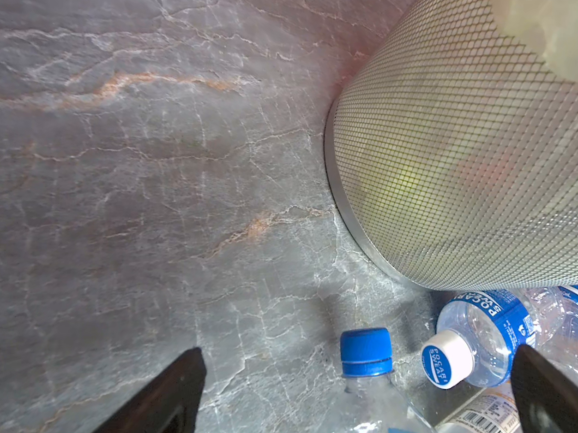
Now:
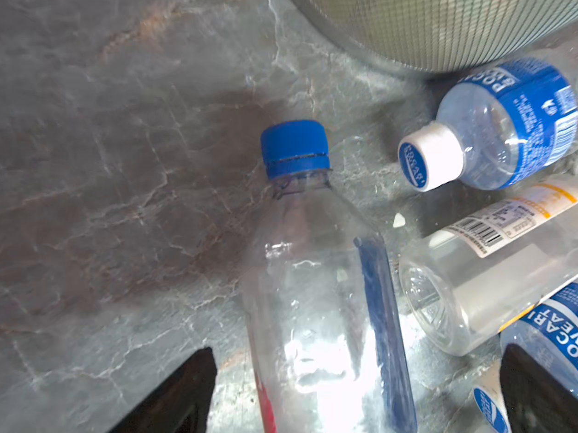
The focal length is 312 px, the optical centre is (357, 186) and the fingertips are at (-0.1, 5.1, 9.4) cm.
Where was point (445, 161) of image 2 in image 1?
[459, 364]
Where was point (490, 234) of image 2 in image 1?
[493, 430]
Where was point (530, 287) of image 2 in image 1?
out of view
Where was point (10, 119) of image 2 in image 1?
[132, 300]
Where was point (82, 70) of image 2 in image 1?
[200, 260]
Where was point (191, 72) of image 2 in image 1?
[278, 268]
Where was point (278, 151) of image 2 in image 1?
[355, 355]
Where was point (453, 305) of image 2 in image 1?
out of view
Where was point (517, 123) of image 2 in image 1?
[507, 340]
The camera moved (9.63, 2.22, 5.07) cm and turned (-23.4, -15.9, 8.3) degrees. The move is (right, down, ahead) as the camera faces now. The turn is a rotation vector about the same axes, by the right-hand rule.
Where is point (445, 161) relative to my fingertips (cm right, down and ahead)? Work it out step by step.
Match in image 1: (459, 364)
Lens distortion: small
With the camera's turn undone = (459, 364) rotated by (23.4, 15.9, -8.3) degrees = (563, 211)
Parallax in x = 563 − 445 = 118 px
Pixels from centre = 563 − 357 = 206 px
Depth = (focal length × move right − pixels from centre × move ahead) / parallax = (312 × 9.63 − 206 × 5.07) / 118 = (3004.56 − 1044.42) / 118 = 1960.14 / 118 = 16.6 cm
Right of the camera ≈ 4.6 cm
Down from the camera ≈ -1.2 cm
Offset = (right, down, depth) − fingertips = (4.6, -1.2, 16.6) − (-0.1, 5.1, 9.4) = (4.7, -6.3, 7.2) cm
Between the fingers? no
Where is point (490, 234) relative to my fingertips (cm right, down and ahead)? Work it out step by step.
Match in image 1: (493, 430)
Lens distortion: small
With the camera's turn undone = (493, 430) rotated by (23.4, 15.9, -8.3) degrees = (597, 265)
Parallax in x = 597 − 490 = 107 px
Pixels from centre = 597 − 357 = 240 px
Depth = (focal length × move right − pixels from centre × move ahead) / parallax = (312 × 9.63 − 240 × 5.07) / 107 = (3004.56 − 1216.8) / 107 = 1787.76 / 107 = 16.7 cm
Right of the camera ≈ 7.0 cm
Down from the camera ≈ 2.4 cm
Offset = (right, down, depth) − fingertips = (7.0, 2.4, 16.7) − (-0.1, 5.1, 9.4) = (7.1, -2.7, 7.3) cm
Between the fingers? no
